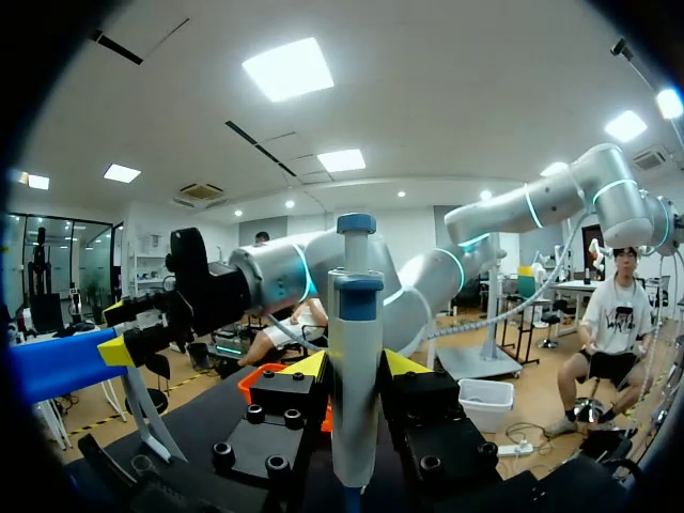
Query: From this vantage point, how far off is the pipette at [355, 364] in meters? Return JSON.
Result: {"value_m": 0.09}
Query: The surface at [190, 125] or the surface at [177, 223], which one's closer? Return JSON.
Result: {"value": "surface at [190, 125]"}
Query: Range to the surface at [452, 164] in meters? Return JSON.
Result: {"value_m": 3.01}
